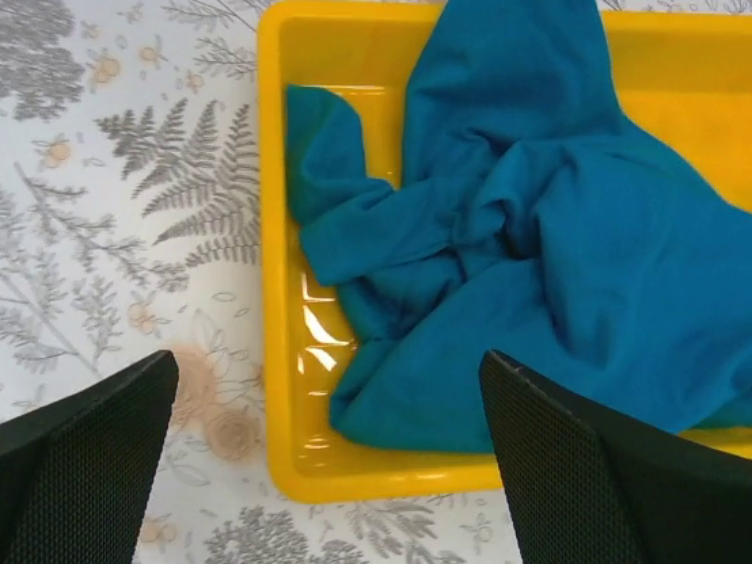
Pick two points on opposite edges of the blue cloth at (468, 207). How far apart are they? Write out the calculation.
True span: about 24.7 cm
Edge pixels: (298, 223), (708, 185)
Span in pixels = sqrt((708 - 298)^2 + (223 - 185)^2) = 412 px
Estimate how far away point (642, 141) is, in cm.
32.7
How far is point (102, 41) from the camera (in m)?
0.320
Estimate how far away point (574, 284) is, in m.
0.246
